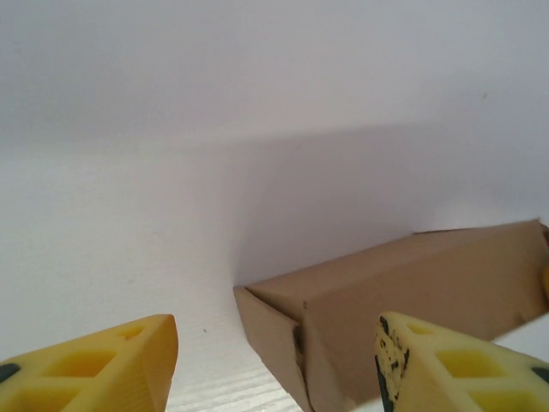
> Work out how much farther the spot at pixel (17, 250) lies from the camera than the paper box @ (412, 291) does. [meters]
The spot at pixel (17, 250) sits 0.04 metres further back.
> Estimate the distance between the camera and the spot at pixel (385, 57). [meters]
Around 0.26 metres.
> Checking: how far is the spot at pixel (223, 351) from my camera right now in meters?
0.22 metres from the camera.
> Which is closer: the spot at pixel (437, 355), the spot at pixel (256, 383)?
The spot at pixel (437, 355) sits closer.
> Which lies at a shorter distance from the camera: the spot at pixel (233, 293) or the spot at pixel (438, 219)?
The spot at pixel (233, 293).
